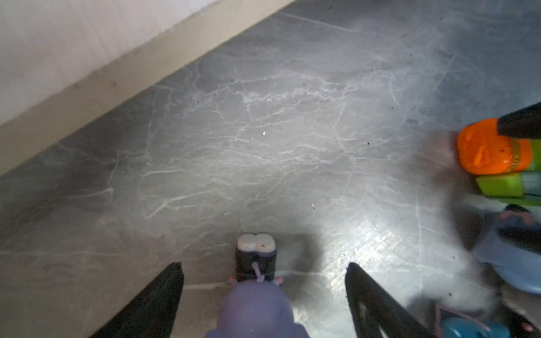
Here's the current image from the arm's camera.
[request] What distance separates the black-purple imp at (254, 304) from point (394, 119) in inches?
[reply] Approx. 5.1 inches
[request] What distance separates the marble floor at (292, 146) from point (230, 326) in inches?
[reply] Approx. 3.6 inches
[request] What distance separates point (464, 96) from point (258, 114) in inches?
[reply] Approx. 5.4 inches
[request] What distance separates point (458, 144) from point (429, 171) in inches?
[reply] Approx. 0.9 inches
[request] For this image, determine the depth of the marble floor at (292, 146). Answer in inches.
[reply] Approx. 4.8 inches
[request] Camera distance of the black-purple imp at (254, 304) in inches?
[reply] Approx. 3.2 inches
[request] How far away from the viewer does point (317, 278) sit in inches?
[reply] Approx. 4.5 inches
